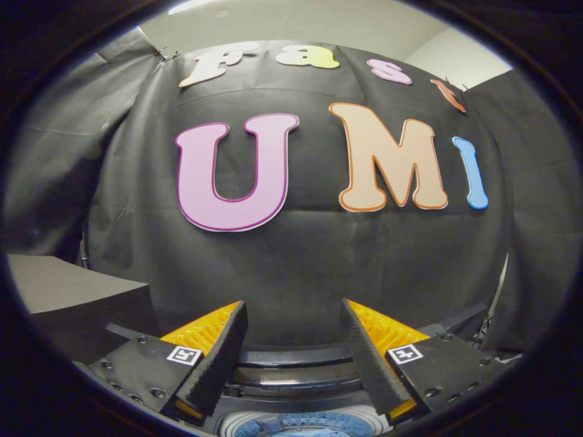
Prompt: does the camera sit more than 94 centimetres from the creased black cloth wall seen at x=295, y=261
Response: Nope.

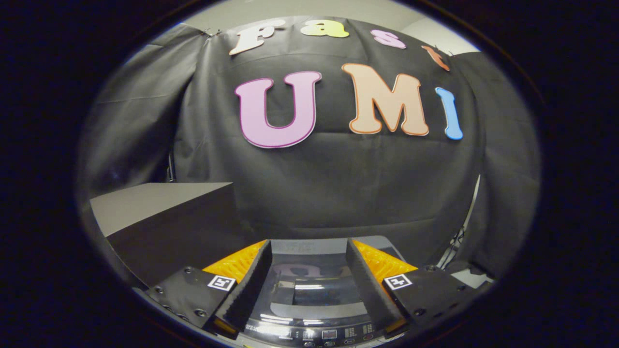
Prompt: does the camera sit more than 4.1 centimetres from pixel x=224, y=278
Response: Yep.

